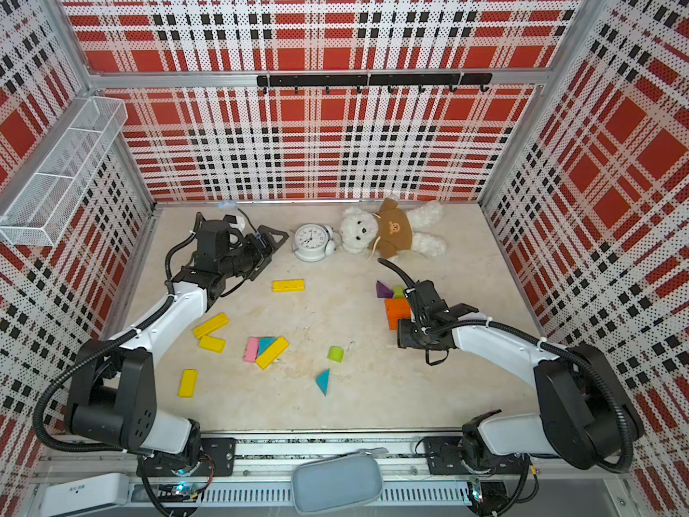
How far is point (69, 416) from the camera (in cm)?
43.8
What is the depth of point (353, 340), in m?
0.918
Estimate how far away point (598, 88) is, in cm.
79.6
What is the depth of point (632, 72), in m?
0.713
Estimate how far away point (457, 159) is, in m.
1.153
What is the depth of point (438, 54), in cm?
88.9
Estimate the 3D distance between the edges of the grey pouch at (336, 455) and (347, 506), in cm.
8.4
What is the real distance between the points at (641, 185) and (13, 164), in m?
1.238
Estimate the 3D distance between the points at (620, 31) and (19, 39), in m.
1.245
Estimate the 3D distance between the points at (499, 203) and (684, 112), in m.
0.586
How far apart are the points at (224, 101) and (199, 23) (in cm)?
20.0
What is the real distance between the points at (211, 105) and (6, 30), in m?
0.444
